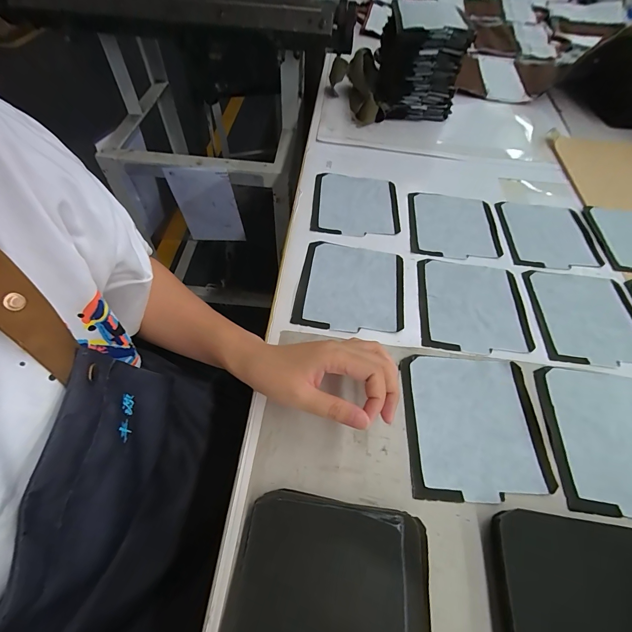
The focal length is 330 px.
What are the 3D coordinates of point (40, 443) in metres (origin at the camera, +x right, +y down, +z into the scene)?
(-0.176, 0.082, 0.208)

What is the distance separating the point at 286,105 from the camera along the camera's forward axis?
2.462 ft

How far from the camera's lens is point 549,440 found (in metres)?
0.306

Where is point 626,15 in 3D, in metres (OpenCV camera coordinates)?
(1.074, -1.040, 1.127)

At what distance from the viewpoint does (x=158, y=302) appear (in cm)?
34.3

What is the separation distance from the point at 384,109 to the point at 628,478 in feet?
1.992

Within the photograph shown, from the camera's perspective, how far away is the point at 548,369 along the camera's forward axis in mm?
349

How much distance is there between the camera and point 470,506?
0.275 m

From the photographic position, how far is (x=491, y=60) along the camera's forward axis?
785 millimetres

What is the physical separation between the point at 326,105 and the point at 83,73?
1.867ft

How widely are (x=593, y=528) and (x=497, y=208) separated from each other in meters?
0.420

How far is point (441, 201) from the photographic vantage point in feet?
1.653

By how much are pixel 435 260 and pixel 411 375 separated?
17.5 centimetres

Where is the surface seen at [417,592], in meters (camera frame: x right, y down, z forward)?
(0.073, 0.199, 0.235)

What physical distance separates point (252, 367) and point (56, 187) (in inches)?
7.15

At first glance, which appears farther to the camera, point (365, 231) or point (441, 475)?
point (365, 231)

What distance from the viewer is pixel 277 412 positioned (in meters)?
0.310

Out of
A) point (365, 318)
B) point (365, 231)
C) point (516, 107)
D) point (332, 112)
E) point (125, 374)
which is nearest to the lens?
point (125, 374)

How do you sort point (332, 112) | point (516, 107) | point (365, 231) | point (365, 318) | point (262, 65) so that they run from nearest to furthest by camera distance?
point (365, 318), point (365, 231), point (332, 112), point (516, 107), point (262, 65)

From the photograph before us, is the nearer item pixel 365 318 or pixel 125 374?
pixel 125 374

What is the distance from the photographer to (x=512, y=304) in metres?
0.396

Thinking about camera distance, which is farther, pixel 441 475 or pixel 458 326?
pixel 458 326

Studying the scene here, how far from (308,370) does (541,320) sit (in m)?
0.309
